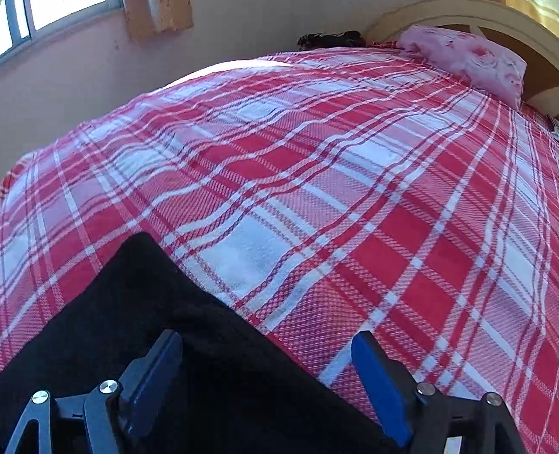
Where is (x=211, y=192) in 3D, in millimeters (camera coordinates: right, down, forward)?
(-51, -27, 196)

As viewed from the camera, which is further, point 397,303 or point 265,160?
point 265,160

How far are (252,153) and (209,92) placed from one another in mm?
220

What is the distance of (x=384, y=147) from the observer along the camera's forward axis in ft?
0.782

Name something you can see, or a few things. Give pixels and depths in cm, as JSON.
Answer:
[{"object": "pants", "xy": [234, 395], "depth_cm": 9.4}]

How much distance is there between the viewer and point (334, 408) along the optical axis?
8.9 cm

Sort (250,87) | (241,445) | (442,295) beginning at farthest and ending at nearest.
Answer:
1. (250,87)
2. (442,295)
3. (241,445)

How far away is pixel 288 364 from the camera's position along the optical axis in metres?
0.100

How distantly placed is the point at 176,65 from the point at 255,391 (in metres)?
1.433

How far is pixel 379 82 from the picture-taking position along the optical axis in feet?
1.487

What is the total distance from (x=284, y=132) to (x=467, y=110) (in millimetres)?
466

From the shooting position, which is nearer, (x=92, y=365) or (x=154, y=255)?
(x=92, y=365)

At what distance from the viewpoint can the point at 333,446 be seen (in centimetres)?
8.0

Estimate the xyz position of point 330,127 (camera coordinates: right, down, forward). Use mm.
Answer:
(56, -109, 269)

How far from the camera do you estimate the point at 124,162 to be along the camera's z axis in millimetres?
238

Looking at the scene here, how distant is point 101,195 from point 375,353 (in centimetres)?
24.1

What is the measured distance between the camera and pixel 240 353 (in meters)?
0.102

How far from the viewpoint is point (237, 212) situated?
0.588 ft
